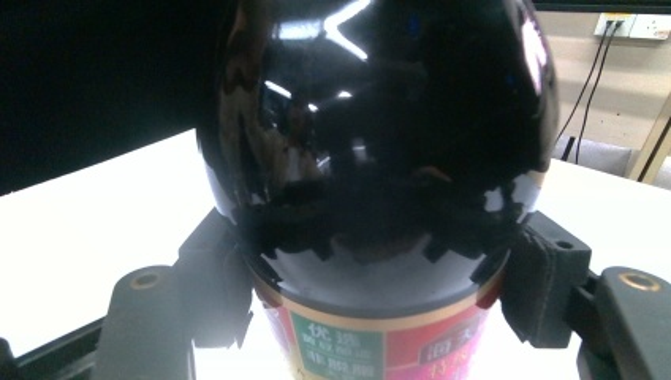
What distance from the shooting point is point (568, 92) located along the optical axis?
1.164m

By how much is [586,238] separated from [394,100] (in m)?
0.267

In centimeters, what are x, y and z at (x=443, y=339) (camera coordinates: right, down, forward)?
(2.2, 3.0, 6.8)

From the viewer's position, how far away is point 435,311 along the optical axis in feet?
0.205

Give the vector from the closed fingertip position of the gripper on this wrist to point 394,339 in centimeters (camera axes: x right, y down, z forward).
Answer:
(0.3, 2.2, -4.7)

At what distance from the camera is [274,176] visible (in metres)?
0.051

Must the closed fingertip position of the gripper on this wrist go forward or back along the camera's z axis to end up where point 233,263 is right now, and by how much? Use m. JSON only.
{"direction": "back", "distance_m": 0.036}

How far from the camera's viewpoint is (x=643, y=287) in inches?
2.39

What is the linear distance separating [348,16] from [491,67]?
0.020 m

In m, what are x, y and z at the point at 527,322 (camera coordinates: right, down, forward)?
(0.044, 0.030, 0.077)

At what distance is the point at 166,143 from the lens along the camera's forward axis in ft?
1.404

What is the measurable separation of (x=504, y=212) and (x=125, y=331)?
0.062m

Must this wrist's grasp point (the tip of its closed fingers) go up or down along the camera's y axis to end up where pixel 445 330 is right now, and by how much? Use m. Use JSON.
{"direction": "down", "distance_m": 0.021}

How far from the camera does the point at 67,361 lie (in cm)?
5.9

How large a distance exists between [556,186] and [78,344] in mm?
375

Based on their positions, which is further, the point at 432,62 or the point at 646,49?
the point at 646,49

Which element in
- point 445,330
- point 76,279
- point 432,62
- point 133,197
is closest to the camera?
point 432,62

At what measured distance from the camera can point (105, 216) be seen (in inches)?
12.07

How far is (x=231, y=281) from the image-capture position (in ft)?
0.250

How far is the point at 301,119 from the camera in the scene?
0.151ft

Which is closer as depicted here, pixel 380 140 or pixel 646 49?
pixel 380 140

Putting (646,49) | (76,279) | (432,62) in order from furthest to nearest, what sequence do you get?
(646,49) > (76,279) > (432,62)

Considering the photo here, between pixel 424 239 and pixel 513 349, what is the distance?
0.560 feet

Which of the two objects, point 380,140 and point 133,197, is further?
point 133,197

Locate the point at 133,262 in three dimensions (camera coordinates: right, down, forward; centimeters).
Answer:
(-15.0, 5.4, 25.5)

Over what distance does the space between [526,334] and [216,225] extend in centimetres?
7.6

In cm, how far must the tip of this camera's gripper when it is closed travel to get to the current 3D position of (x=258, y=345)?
12.6
